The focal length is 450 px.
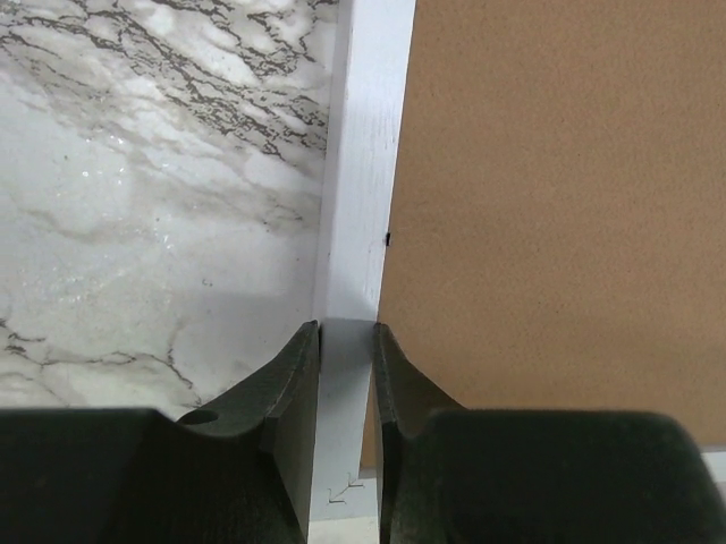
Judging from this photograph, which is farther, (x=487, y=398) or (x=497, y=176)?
(x=487, y=398)

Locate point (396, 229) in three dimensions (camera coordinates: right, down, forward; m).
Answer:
(0.010, -0.016, 0.149)

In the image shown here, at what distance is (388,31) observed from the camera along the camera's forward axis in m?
0.125

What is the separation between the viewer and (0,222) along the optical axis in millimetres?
136

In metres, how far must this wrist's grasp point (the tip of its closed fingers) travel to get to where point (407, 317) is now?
0.024

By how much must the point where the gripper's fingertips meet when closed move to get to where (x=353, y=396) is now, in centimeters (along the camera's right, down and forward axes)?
(0.2, 2.2, 0.4)

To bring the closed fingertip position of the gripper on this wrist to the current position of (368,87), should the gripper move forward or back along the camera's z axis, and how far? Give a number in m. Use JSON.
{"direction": "back", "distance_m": 0.022}

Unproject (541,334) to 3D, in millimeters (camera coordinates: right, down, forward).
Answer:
(68, 22, 173)

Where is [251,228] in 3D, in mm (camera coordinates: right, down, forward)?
(-40, -17, 154)

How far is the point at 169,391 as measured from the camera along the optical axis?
16.3 centimetres

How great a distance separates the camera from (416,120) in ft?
0.467

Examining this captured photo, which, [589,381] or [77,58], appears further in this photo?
[589,381]

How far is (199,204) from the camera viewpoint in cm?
14.8

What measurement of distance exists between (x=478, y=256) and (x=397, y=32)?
7.7cm

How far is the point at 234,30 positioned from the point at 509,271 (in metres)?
0.123

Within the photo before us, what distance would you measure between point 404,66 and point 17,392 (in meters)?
0.167

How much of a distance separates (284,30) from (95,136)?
6.7cm

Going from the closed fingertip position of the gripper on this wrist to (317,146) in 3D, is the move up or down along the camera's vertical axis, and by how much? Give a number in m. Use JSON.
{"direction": "up", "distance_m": 0.064}

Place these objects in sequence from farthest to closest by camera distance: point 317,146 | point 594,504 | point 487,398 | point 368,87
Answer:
point 487,398, point 317,146, point 368,87, point 594,504

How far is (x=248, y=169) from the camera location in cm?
14.9

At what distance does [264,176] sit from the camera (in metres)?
0.151

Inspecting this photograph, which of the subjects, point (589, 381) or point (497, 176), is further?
point (589, 381)

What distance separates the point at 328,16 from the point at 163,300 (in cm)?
11.0

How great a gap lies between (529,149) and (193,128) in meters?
0.113

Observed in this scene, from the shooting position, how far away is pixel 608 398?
0.189 meters

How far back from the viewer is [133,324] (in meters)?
0.154

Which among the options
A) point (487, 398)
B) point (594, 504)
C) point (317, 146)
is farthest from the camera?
point (487, 398)
